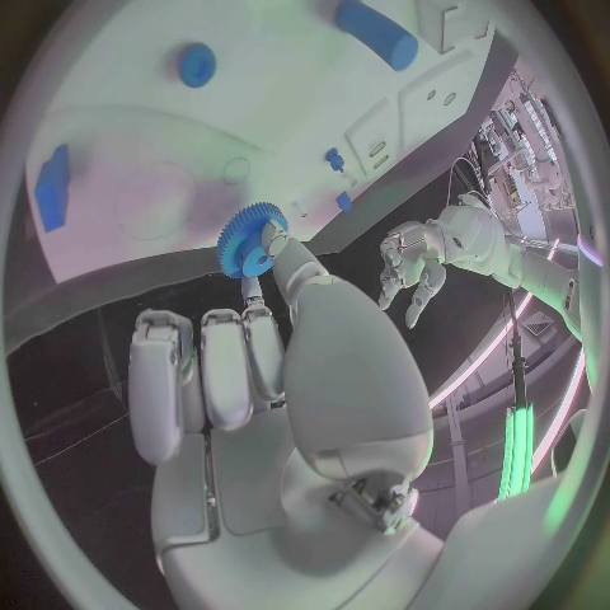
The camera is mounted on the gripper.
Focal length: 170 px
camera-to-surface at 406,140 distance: 167 millimetres
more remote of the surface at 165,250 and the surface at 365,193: The surface at 365,193
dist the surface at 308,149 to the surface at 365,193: 219 millimetres
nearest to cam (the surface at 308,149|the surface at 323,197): The surface at 308,149
